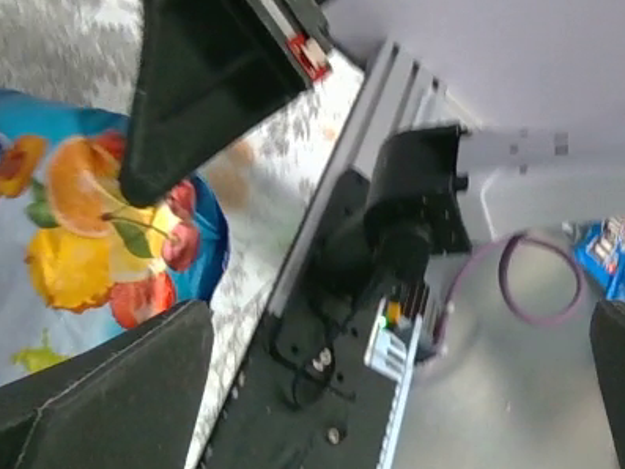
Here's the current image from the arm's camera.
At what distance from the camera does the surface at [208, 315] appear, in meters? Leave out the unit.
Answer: 0.152
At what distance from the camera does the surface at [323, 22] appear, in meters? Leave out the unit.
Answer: 0.262
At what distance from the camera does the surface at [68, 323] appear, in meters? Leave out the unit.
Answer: 0.281
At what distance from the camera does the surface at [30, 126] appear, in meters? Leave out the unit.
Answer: 0.302
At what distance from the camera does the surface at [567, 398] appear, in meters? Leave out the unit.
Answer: 0.626
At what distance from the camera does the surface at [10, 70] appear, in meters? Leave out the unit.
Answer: 0.469
